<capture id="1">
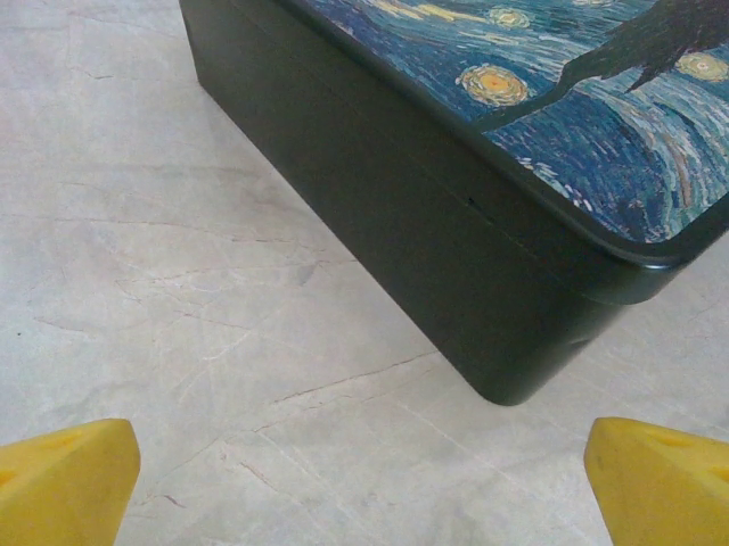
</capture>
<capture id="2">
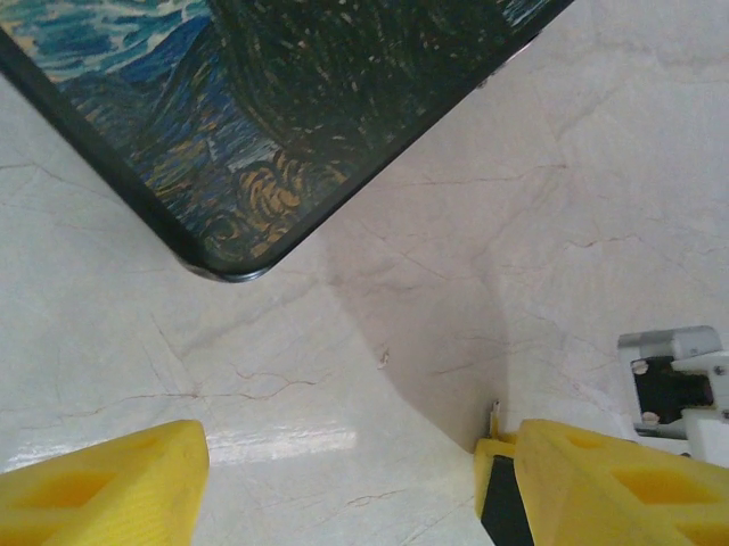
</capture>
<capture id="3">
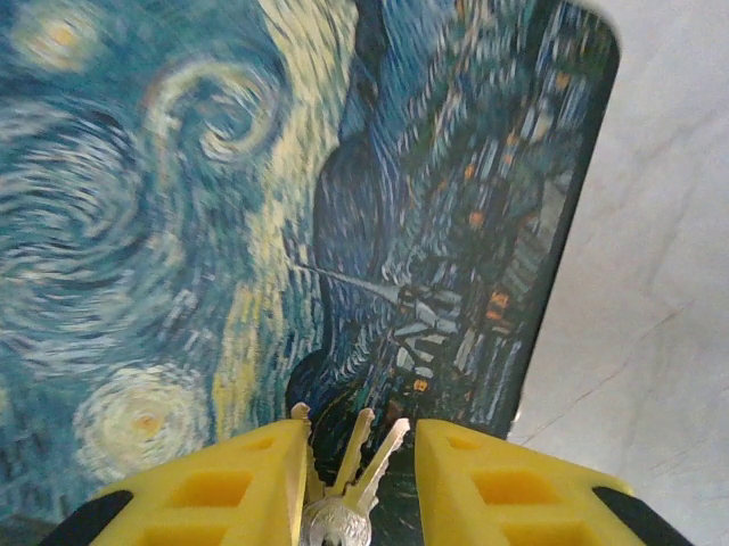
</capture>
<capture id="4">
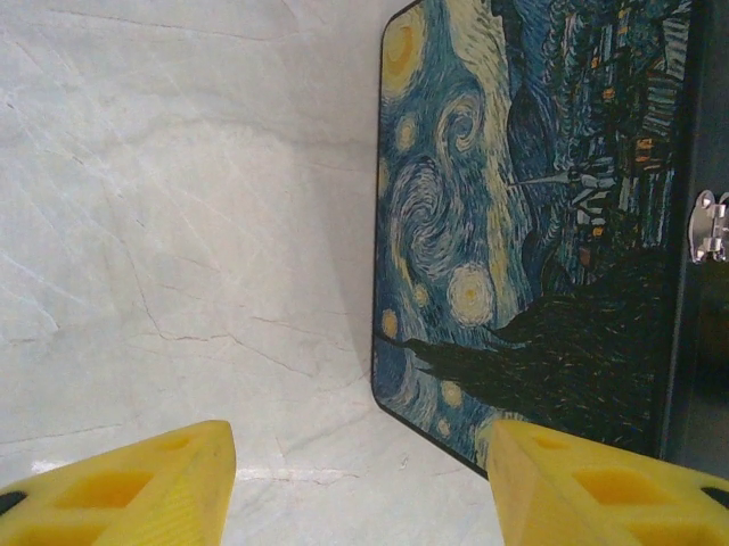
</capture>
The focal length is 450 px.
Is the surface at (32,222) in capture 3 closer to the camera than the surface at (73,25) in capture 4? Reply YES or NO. YES
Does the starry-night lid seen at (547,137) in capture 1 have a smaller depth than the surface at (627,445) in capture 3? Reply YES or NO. YES
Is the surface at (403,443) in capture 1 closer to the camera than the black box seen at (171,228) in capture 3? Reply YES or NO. NO
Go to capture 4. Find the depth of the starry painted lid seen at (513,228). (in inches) 7.4
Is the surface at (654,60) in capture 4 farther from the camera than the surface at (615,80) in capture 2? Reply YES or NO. NO
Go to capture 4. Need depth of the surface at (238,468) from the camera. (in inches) 10.5
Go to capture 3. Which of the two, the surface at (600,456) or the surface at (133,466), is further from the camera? surface at (600,456)
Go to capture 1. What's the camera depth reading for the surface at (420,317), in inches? 6.4
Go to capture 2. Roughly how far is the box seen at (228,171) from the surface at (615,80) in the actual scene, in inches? 11.2
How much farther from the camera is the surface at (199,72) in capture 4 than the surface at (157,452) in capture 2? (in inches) 6.2
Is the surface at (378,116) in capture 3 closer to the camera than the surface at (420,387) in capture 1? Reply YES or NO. YES
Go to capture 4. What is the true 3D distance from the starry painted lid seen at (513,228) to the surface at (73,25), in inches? 8.7
